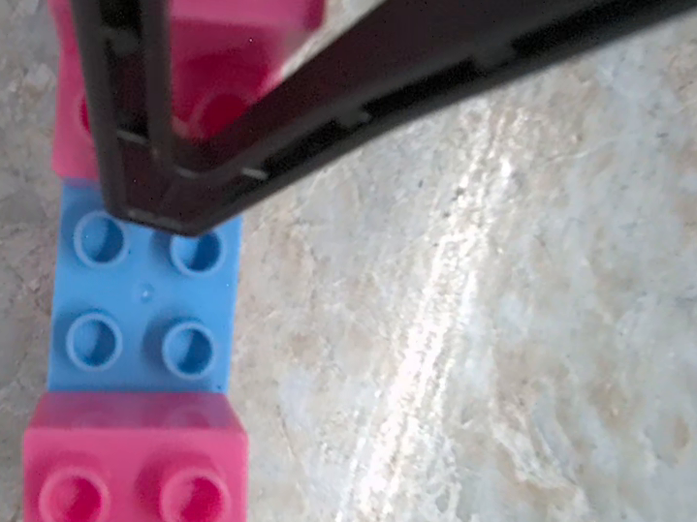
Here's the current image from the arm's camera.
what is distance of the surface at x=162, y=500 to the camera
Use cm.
8.3 cm

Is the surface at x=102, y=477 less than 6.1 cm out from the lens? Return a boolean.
false

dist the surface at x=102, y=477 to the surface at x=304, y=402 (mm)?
78 mm

